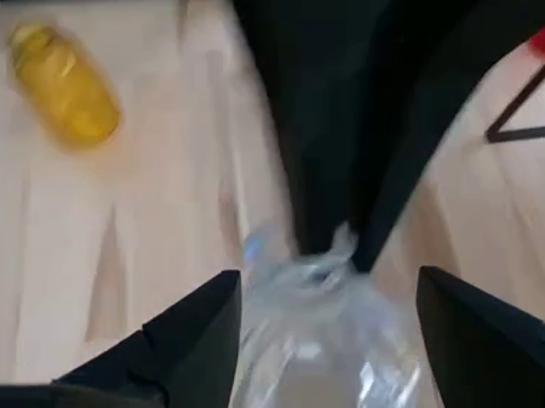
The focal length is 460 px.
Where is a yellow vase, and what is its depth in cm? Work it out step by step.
Location: (60, 80)
Edge pixels: (25, 24), (100, 142)
Size in the image = sqrt((100 - 25)^2 + (142 - 24)^2) = 140 px
Real size ≈ 10.9 cm
Depth = focal length * real size / size in the image = 460 * 10.9 / 140 = 35.8 cm
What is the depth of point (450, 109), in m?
0.095
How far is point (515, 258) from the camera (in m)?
0.390
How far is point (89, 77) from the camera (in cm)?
36.7
